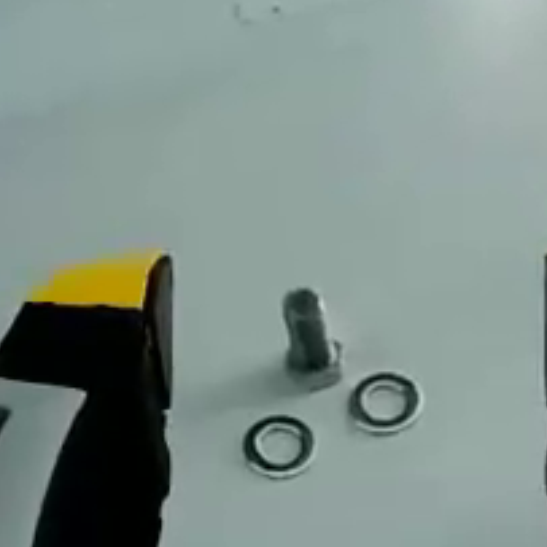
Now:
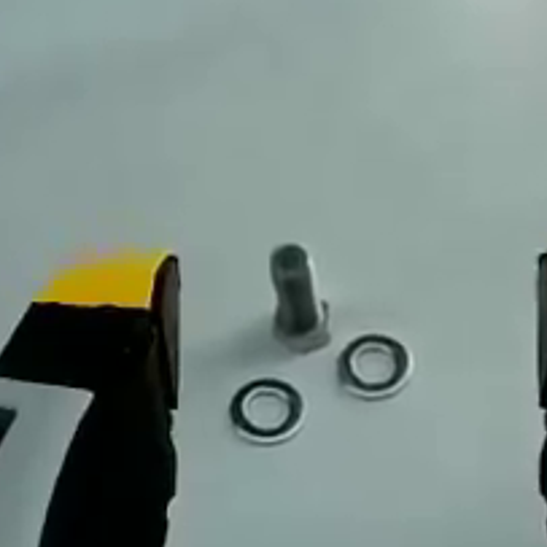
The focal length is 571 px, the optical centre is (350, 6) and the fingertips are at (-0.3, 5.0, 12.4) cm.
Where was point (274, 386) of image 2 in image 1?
[286, 422]
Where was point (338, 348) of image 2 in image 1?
[349, 386]
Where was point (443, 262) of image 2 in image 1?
[451, 301]
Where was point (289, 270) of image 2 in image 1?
[301, 313]
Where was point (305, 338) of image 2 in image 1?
[317, 376]
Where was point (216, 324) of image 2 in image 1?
[229, 363]
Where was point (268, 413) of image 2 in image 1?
[280, 448]
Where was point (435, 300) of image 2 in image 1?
[443, 340]
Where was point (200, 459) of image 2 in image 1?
[211, 490]
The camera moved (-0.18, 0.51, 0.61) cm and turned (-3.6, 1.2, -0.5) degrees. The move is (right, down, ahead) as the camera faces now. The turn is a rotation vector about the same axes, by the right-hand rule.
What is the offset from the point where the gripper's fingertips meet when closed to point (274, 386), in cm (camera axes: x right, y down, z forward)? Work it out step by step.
In image 1: (286, 422)
Lens distortion: too large to triangulate
Depth by eye ≈ 23.6 cm
Right of the camera ≈ -3.8 cm
Down from the camera ≈ 18.8 cm
From the fingertips = (right, down, depth) - fingertips = (-3.8, 18.8, 23.6) - (-0.3, 5.0, 12.4) = (-3.5, 13.8, 11.2) cm
Between the fingers? no
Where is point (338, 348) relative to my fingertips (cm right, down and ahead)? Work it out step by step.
In image 1: (349, 386)
Lens distortion: too large to triangulate
Depth by eye ≈ 25.5 cm
Right of the camera ≈ -0.6 cm
Down from the camera ≈ 17.5 cm
From the fingertips = (right, down, depth) - fingertips = (-0.6, 17.5, 25.5) - (-0.3, 5.0, 12.4) = (-0.3, 12.5, 13.1) cm
Between the fingers? no
